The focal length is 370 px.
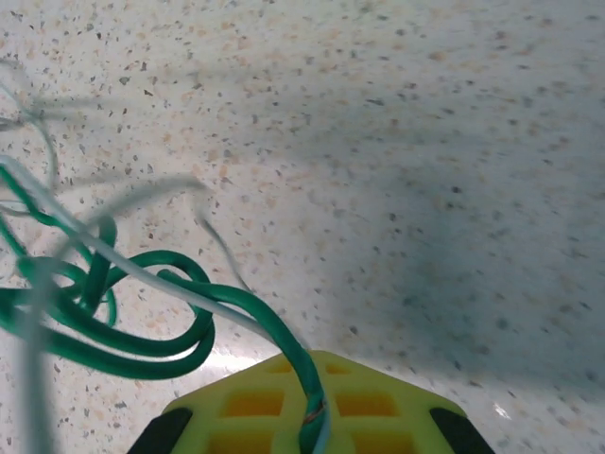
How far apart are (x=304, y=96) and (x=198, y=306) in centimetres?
8.0

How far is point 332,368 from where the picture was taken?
0.265ft

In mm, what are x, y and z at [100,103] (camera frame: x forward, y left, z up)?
(145, 80, 50)

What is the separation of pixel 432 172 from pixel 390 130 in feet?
0.062

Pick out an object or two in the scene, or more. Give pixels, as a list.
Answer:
- thin dark green cable (161,350)
- pale white strand (142,274)

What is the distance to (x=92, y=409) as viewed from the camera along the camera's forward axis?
0.502 ft

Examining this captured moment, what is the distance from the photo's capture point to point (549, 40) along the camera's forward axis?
107 mm

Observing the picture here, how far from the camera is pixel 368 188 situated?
4.78 inches

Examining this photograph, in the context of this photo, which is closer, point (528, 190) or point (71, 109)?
point (528, 190)

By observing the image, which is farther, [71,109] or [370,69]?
[71,109]

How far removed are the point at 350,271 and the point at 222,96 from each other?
0.252 ft

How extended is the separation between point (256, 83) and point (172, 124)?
0.036 meters

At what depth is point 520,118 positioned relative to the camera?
110mm

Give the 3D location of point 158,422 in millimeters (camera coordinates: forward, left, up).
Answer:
(60, 24, -31)

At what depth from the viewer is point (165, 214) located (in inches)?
5.52

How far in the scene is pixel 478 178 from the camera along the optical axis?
113 millimetres

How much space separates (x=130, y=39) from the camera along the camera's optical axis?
140 millimetres

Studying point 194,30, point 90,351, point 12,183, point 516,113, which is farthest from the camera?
point 12,183
